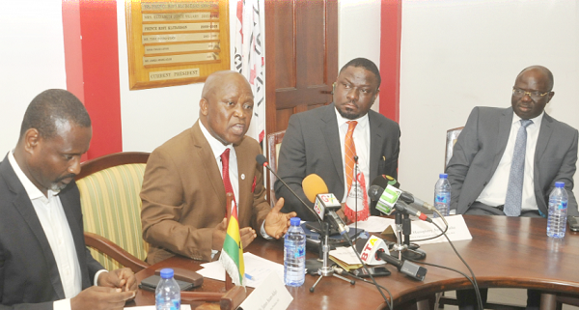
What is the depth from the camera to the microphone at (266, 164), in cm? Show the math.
Opposite edges: (256, 155), (321, 219)
Physical span across the view ≈ 36.0 cm
Apparent span = √((321 - 256)² + (219 - 155)²) = 91 px
Focal length ≈ 550 px
Depth = focal length · physical span / apparent span = 550 · 36.0 / 91 = 217.6 cm
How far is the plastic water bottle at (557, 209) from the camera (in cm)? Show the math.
Opposite edges: (559, 181), (556, 238)
Physical span across the view ≈ 28.1 cm
Apparent span = √((559 - 556)² + (238 - 181)²) = 57 px
Depth = focal length · physical span / apparent span = 550 · 28.1 / 57 = 271.1 cm
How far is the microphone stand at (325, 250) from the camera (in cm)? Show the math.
Opposite edges: (324, 220), (311, 292)
Physical span across the view ≈ 27.6 cm
Apparent span = √((324 - 311)² + (292 - 220)²) = 73 px
Depth = focal length · physical span / apparent span = 550 · 27.6 / 73 = 207.9 cm
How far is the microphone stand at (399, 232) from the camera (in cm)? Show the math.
Opposite edges: (401, 212), (399, 259)
Physical span across the view ≈ 19.9 cm
Apparent span = √((401 - 399)² + (259 - 212)²) = 47 px
Depth = focal length · physical span / apparent span = 550 · 19.9 / 47 = 232.9 cm
